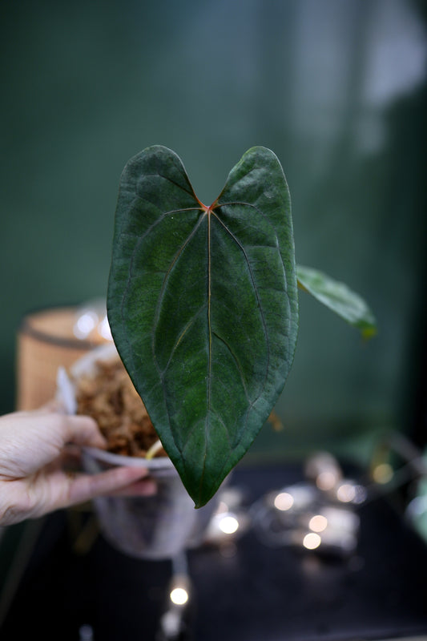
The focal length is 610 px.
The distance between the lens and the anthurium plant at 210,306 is 38.4 centimetres.
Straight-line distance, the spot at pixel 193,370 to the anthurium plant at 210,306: 4.3 centimetres.
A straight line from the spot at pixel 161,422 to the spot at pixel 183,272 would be 9.7 centimetres long.
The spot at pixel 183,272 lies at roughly 38.7 centimetres from the camera.
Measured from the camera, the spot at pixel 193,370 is 37.2 centimetres away.
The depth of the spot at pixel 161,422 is 35.5 centimetres.
